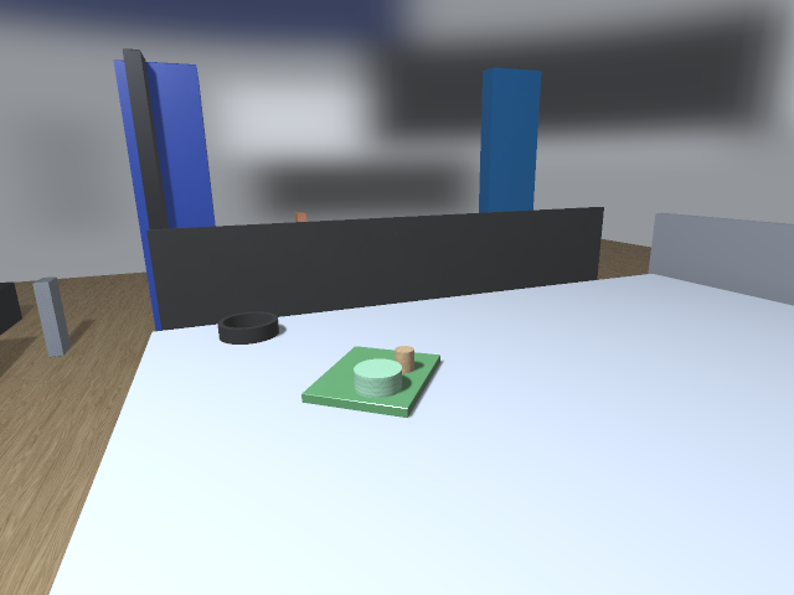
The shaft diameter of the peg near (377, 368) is 5.4 centimeters.
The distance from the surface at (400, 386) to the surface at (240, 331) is 29.9 centimeters.
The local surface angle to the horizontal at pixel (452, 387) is 0 degrees.
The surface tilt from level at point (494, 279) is 90 degrees.
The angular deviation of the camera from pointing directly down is 75 degrees.
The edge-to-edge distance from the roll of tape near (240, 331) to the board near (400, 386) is 14.9 centimeters.
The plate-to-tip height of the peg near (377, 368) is 2.3 centimeters.
